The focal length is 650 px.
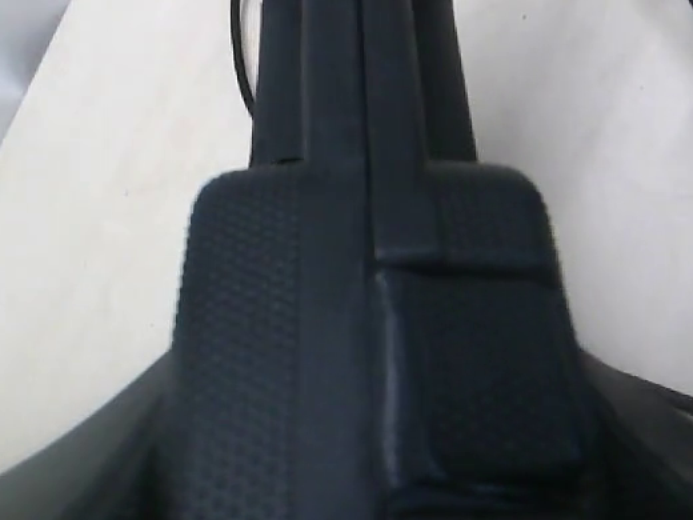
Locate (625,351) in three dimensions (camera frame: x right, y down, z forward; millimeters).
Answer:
(129, 42, 303)

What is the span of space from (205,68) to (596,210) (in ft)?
0.976

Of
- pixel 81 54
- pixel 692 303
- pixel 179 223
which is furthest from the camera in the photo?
pixel 81 54

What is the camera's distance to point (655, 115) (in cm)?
32.0

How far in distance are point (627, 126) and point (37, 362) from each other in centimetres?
41.7

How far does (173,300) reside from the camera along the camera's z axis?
1.438 ft

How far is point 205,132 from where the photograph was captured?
46.3 cm

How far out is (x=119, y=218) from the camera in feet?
1.577

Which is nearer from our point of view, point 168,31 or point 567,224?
point 567,224

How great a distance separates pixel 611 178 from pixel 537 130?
4.7 centimetres

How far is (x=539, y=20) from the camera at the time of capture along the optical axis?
1.185 feet

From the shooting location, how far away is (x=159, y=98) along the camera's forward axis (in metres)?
0.492

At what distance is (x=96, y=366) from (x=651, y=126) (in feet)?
1.224

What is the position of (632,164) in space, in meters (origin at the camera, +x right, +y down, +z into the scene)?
(0.141, -0.047, 0.320)

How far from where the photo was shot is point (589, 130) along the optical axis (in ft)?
1.094

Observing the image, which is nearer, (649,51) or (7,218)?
(649,51)

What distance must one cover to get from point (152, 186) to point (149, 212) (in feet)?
0.066

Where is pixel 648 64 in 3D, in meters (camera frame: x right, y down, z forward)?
(0.153, -0.099, 0.327)

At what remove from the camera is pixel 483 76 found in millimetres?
369

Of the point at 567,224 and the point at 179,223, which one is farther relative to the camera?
the point at 179,223

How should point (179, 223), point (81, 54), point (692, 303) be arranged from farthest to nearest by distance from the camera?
point (81, 54)
point (179, 223)
point (692, 303)

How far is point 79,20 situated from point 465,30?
351mm

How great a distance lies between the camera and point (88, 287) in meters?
0.477
